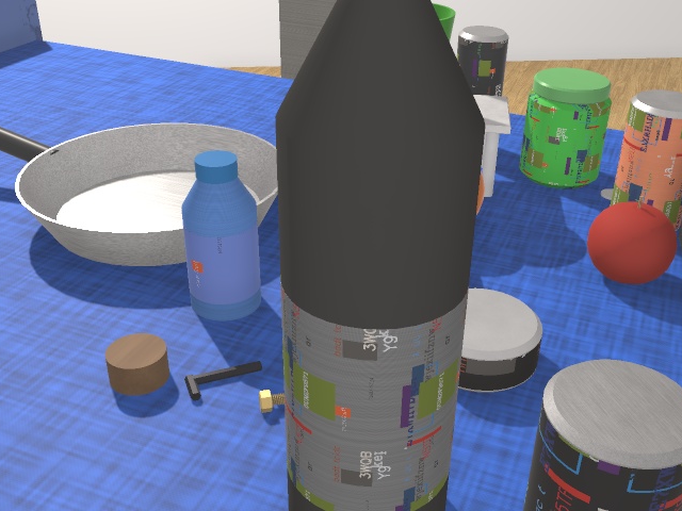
Measured from the camera, the can at [660, 151] is 690 mm away.
Compared with the hex key at [216, 376], point [91, 96] is farther from the lens by 497 mm.
Of point [322, 16] and point [470, 342], the shallower in depth is point [470, 342].
The bottle at [221, 240] is at a depth of 579 mm.
Point [387, 12] appears at a camera distance of 298 mm.
As far as I can tell, point [362, 171] is 303 mm from the camera.
